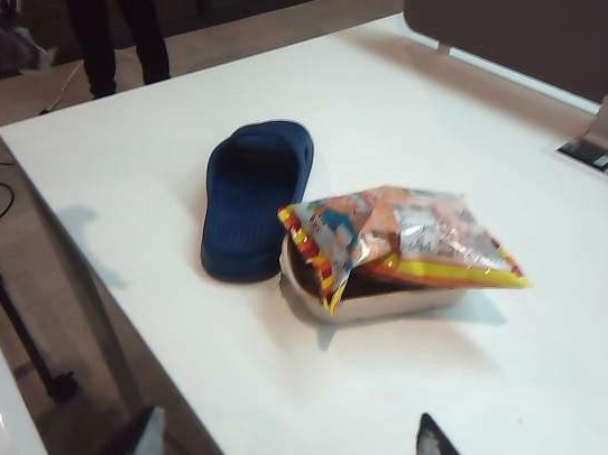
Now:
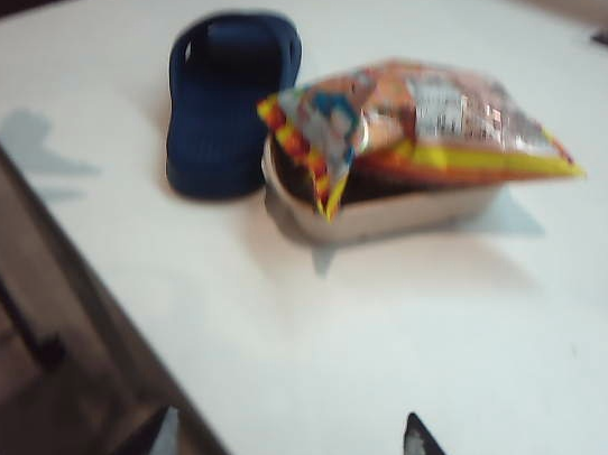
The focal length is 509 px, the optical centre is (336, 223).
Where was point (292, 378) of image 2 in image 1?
[297, 436]
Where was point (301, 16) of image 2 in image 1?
[312, 115]
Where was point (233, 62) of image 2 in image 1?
[258, 160]
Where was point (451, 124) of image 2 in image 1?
[427, 244]
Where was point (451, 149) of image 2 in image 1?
[427, 262]
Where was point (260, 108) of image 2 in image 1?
[280, 213]
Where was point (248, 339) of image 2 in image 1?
[264, 402]
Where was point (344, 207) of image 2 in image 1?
[344, 301]
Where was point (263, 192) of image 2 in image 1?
[278, 276]
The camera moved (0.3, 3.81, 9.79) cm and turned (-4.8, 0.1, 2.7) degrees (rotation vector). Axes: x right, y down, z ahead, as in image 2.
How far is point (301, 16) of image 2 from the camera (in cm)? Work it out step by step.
Match in image 1: (312, 115)
Lens distortion: small
With the camera's turn undone = (312, 115) rotated by (4.8, -0.1, -2.7) degrees = (304, 71)
Disparity in y = 71 − 16 = 55 px
Pixels from centre = 71 − 223 = -152 px
Depth = (focal length × move down − pixels from centre × move ahead) / disparity = (509 × 3.81 − (-152) × 9.79) / 55 = (1939.29 − (-1488.08)) / 55 = 3427.37 / 55 = 62.3 cm
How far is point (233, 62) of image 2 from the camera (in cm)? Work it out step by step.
Match in image 1: (258, 160)
Lens distortion: small
With the camera's turn undone = (258, 160) rotated by (4.8, -0.1, -2.7) degrees = (252, 120)
Disparity in y = 120 − 62 = 58 px
Pixels from centre = 120 − 223 = -103 px
Depth = (focal length × move down − pixels from centre × move ahead) / disparity = (509 × 3.81 − (-103) × 9.79) / 58 = (1939.29 − (-1008.37)) / 58 = 2947.66 / 58 = 50.8 cm
